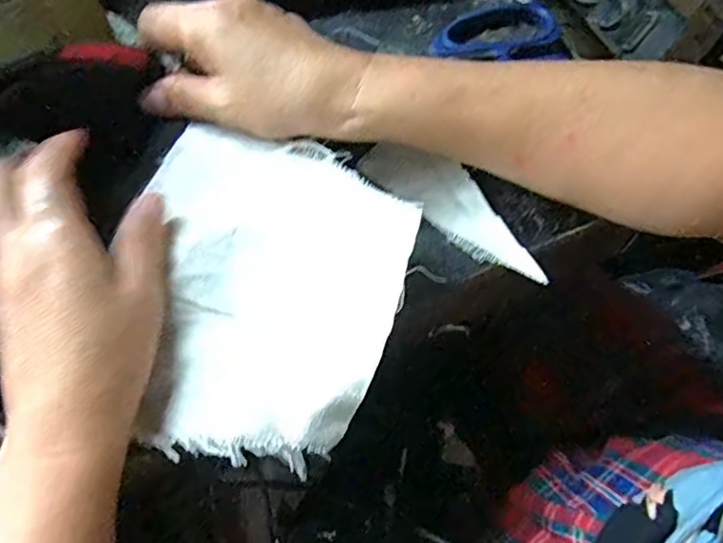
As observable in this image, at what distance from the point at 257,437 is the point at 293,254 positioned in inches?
3.51

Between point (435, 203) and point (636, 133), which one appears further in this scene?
point (435, 203)

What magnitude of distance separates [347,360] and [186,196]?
0.394 ft

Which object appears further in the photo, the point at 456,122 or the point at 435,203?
the point at 435,203

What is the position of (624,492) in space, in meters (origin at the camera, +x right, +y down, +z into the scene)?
(0.153, 0.129, 0.345)

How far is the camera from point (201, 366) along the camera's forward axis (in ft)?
0.867

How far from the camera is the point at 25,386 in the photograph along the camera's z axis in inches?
8.99

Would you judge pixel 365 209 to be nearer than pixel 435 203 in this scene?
Yes

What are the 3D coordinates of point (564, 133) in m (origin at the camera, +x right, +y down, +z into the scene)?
(0.095, -0.065, 0.276)

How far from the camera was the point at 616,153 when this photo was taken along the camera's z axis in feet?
0.901

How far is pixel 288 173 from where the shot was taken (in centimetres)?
29.8

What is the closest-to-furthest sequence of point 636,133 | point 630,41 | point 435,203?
point 636,133, point 435,203, point 630,41

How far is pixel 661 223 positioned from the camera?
29.5 cm

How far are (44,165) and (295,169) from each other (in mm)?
115

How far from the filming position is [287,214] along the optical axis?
11.53 inches

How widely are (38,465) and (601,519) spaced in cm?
28.9

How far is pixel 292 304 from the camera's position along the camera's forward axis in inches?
11.08

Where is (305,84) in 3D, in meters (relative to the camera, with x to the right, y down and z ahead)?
(-0.027, -0.090, 0.281)

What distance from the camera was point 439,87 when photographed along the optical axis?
28.1cm

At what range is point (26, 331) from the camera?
233 millimetres

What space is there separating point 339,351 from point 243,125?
0.127m

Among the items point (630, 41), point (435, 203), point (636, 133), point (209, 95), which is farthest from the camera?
point (630, 41)

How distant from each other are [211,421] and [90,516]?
0.188ft
